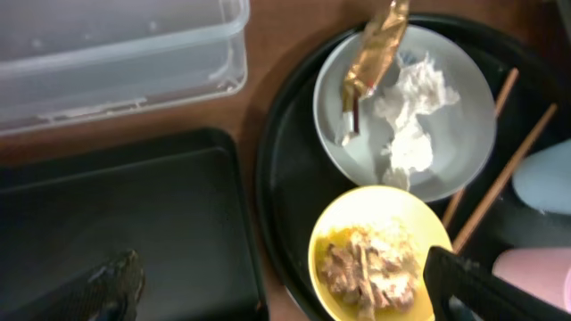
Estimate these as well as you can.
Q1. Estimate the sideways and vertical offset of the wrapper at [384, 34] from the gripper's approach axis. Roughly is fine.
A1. right by 10 cm and up by 6 cm

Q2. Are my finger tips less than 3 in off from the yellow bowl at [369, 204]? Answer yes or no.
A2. no

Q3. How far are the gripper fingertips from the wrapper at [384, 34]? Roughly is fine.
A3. about 27 cm

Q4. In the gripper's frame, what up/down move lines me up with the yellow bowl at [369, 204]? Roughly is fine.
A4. down by 8 cm

